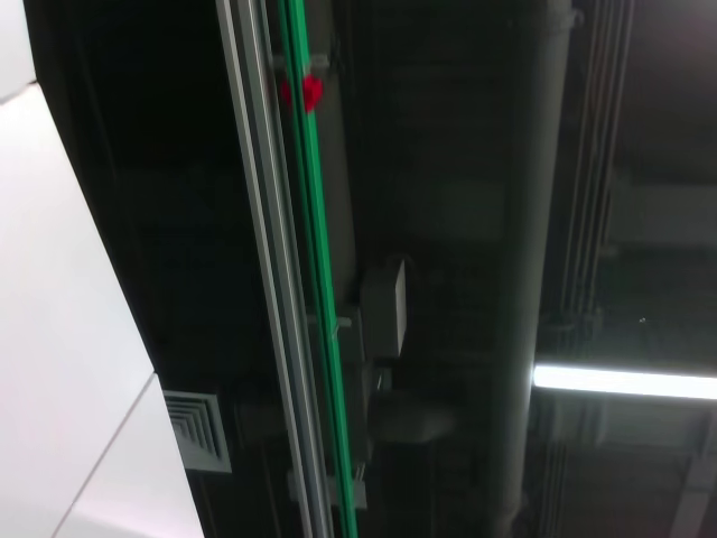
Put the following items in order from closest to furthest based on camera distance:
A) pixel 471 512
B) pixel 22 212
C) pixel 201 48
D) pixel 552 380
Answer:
1. pixel 22 212
2. pixel 201 48
3. pixel 552 380
4. pixel 471 512

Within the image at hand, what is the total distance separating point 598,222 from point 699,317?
23.40 inches

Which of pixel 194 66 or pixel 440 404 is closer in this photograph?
pixel 194 66

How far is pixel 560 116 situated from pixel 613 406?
1.382 m

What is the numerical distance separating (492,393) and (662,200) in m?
1.076

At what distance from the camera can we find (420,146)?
2.428 meters

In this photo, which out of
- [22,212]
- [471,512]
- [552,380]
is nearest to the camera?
[22,212]

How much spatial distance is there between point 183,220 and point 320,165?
0.663 m

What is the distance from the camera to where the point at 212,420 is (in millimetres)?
3150

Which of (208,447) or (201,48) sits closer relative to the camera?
(201,48)

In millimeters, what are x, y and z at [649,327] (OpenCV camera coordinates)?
(1183, 218, 2734)

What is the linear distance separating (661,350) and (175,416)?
2.130m

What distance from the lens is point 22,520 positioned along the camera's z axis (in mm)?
664

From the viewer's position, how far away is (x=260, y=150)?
198.7 cm

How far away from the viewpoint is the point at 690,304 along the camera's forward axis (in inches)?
104.01

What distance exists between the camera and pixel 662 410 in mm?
2978

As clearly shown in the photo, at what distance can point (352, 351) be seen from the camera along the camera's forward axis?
2.659m

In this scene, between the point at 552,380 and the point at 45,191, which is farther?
the point at 552,380

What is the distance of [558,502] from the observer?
3.733 metres

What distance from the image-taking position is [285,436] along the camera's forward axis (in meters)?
3.174

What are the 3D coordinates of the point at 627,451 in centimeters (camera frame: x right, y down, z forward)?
(131.2, 84.6, 326.9)

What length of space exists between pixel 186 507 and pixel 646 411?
2493 mm

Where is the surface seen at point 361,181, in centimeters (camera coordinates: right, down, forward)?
(3.7, -34.4, 254.4)
